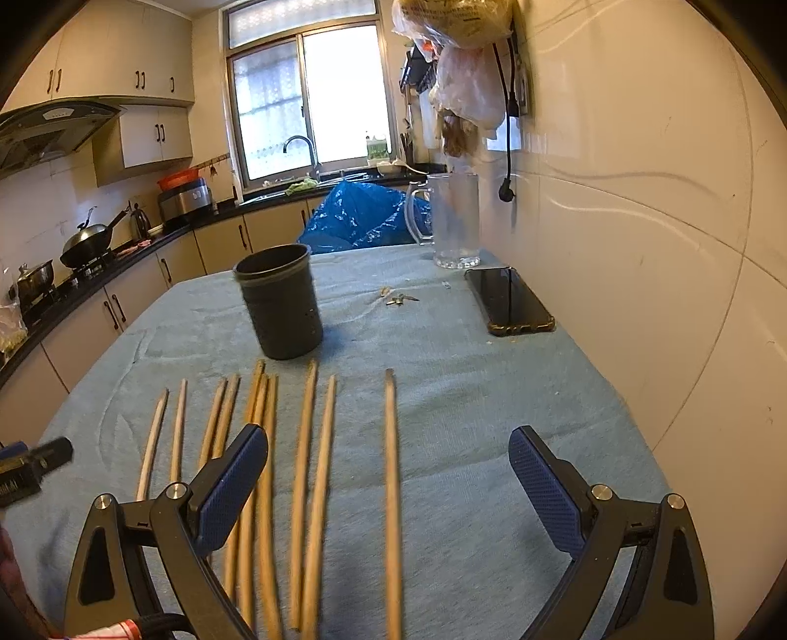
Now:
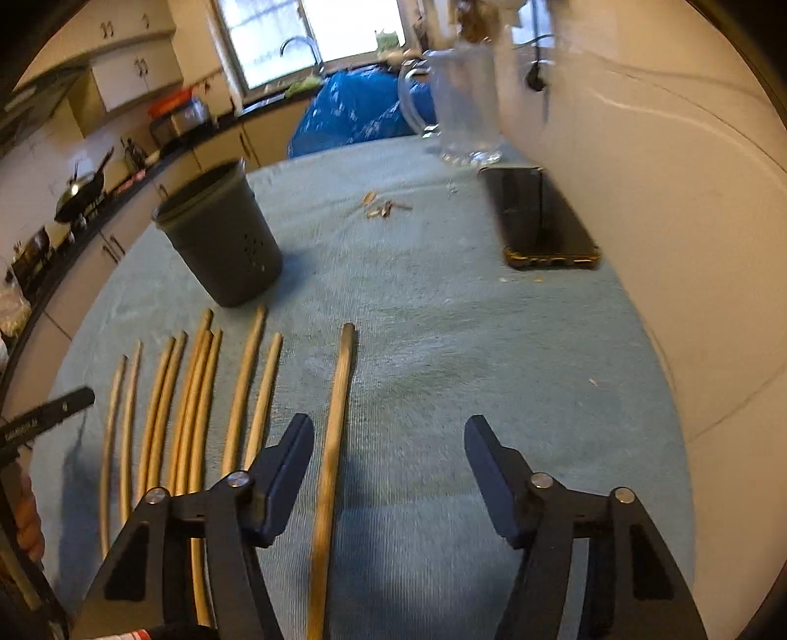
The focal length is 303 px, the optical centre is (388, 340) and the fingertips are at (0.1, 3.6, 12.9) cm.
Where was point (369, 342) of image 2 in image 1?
[407, 380]
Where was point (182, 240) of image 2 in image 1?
[255, 296]
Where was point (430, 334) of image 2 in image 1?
[449, 374]
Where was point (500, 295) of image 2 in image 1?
[490, 351]
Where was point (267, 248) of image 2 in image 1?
[317, 318]
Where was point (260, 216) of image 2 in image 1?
[313, 292]
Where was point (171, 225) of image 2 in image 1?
[249, 282]
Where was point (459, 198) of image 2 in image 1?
[452, 292]
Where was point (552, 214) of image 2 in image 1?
[518, 299]
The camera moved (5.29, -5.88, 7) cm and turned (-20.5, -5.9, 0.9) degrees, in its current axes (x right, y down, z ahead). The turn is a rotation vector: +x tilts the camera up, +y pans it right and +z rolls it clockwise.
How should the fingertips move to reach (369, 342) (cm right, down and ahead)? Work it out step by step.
Same point in image 1: (407, 380)
Lens distortion: small
With the camera's turn undone = (407, 380) rotated by (20.5, 5.9, -0.9) degrees = (439, 269)
Parallax in y = 269 - 342 = -73 px
Pixels from centre = 269 - 340 = -71 px
Depth = (focal length × move down - pixels from centre × move ahead) / parallax = (303 × (-5.88) - (-71) × 7) / (-73) = (-1781.64 - (-497)) / (-73) = -1284.64 / (-73) = 17.6 cm
Right of the camera = (x - centre x) × depth / focal length = (369 - 388) × 17.6 / 303 = -1.1 cm
Down from the camera = (y - centre y) × depth / focal length = (342 - 340) × 17.6 / 303 = 0.1 cm
From the fingertips = (right, down, depth) - fingertips = (-1.1, 0.1, 17.6) - (0.1, 3.6, 12.9) = (-1.2, -3.5, 4.7) cm
Between the fingers? no
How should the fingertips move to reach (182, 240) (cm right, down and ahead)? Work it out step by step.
Same point in image 1: (255, 296)
Lens distortion: too large to triangulate
Estimated depth ≈ 16.5 cm
Right of the camera ≈ -14.2 cm
Down from the camera ≈ -6.9 cm
From the fingertips = (right, down, depth) - fingertips = (-14.2, -6.9, 16.5) - (0.1, 3.6, 12.9) = (-14.3, -10.5, 3.6) cm
Between the fingers? no
